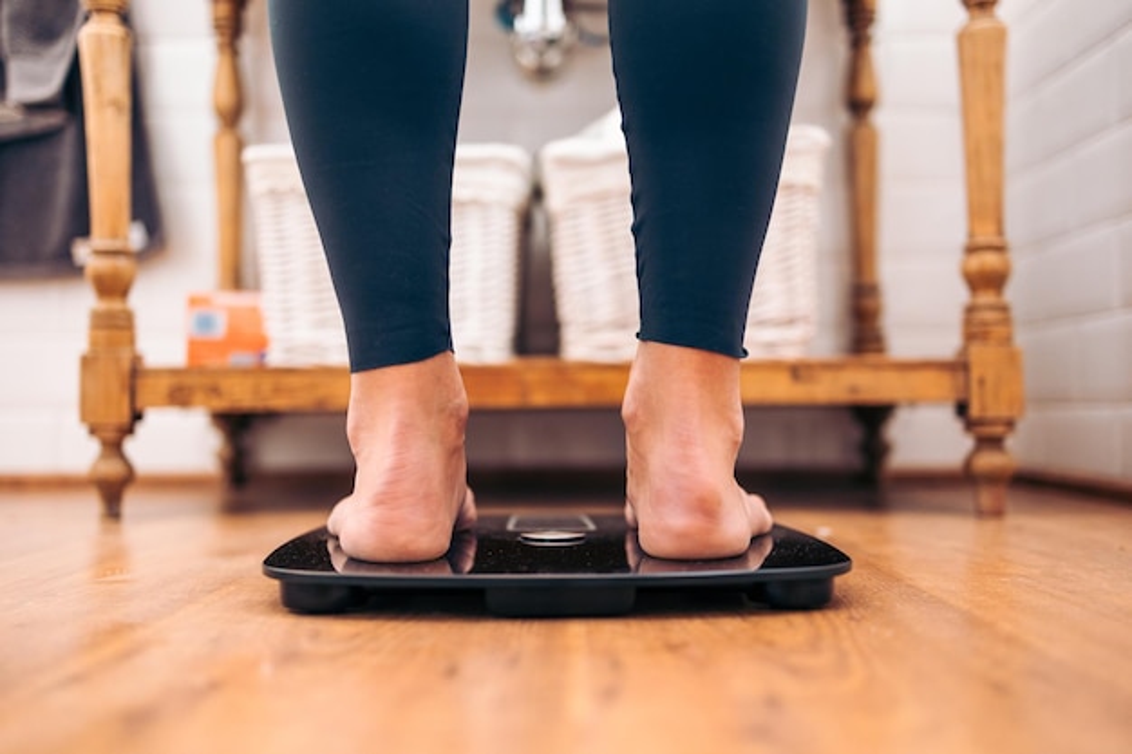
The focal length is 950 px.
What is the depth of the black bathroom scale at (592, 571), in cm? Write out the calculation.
Edges: (263, 564), (850, 564)
Physical size ≈ 38.1 cm
Size in pixels = 850 − 263 = 587 px
Distance = focal length × physical size / size in pixels = 950 × 38.1 / 587 = 61.7 cm
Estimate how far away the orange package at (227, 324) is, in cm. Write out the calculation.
Edges: (186, 328), (265, 328)
Physical size ≈ 11.0 cm
Size in pixels = 265 − 186 = 79 px
Distance = focal length × physical size / size in pixels = 950 × 11.0 / 79 = 132.3 cm
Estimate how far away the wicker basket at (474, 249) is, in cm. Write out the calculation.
Edges: (247, 190), (531, 190)
Physical size ≈ 37.0 cm
Size in pixels = 531 − 247 = 284 px
Distance = focal length × physical size / size in pixels = 950 × 37.0 / 284 = 123.8 cm
